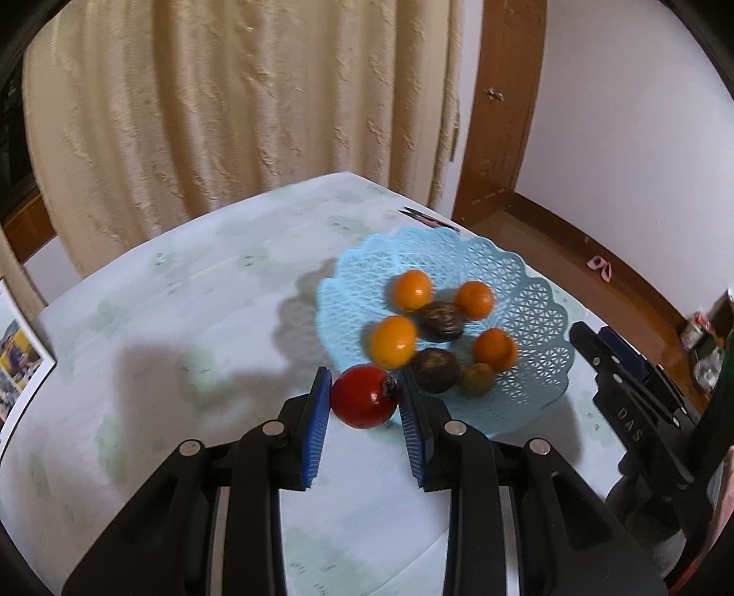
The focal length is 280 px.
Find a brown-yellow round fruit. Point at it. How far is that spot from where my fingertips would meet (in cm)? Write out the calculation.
Where the fingertips would meet: pixel (364, 376), depth ≈ 13.1 cm
Brown-yellow round fruit: pixel (393, 336), depth ≈ 21.2 cm
Forward = object depth - fingertip depth = 21.2 - 13.1 = 8.1 cm
Right of the fingertips ≈ 2.2 cm
Down from the fingertips ≈ -0.9 cm
Straight-line distance = √(forward² + right² + down²) = √(8.1² + 2.2² + (-0.9)²) = 8.4 cm
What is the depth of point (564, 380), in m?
0.16
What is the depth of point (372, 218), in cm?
39.7
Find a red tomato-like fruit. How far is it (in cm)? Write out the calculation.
Position in the image: (365, 394)
Opposite edges: (341, 375), (388, 419)
Size in pixels = √((388 - 341)² + (419 - 375)²) = 64 px
Physical size ≈ 2.8 cm
Distance = focal length · physical size / size in pixels = 280 · 2.8 / 64 = 12.2 cm
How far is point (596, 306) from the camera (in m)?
1.38
